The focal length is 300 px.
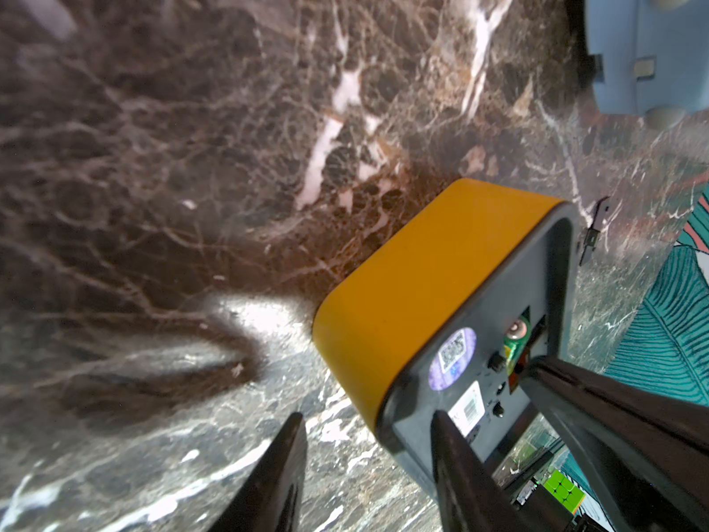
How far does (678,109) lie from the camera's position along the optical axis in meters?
0.119

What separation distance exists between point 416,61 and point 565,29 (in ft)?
0.291

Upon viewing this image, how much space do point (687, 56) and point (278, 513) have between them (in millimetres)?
186

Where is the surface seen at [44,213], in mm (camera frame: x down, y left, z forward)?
(-10, 60, 60)

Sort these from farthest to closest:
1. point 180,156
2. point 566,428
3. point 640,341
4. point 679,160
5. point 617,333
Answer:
point 640,341
point 617,333
point 679,160
point 566,428
point 180,156

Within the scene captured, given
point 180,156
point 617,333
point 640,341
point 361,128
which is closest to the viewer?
point 180,156

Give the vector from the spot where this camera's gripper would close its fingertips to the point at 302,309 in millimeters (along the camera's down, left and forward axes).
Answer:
(-34, 22, 8)

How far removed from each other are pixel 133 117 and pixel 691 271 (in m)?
0.804

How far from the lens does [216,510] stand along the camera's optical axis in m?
0.118

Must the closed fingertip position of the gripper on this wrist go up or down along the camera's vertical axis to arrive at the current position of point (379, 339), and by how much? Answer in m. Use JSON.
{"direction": "up", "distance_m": 0.029}

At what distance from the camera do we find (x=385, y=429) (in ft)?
0.268

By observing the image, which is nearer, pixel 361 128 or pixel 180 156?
pixel 180 156

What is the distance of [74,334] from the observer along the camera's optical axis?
71 mm

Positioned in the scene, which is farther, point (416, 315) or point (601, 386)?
point (601, 386)

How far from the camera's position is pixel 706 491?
0.082 meters

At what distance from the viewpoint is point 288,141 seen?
3.15 inches

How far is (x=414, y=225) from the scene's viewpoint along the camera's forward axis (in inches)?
4.38

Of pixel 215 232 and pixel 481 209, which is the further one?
pixel 481 209

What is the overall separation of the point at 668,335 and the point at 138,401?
0.800 metres

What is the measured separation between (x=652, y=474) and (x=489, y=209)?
92 mm

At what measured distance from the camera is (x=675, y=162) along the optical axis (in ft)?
0.994

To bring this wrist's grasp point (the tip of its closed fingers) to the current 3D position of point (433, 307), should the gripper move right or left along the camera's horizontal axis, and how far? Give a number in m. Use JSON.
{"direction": "right", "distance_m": 0.019}

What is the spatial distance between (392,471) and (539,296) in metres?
0.142

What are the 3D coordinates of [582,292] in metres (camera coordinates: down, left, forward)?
(0.024, -0.227, 0.287)

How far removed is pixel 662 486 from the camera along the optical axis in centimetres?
8.9

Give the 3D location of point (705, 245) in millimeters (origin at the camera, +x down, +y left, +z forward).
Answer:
(-35, -627, 506)

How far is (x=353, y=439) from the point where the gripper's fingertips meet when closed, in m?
0.066
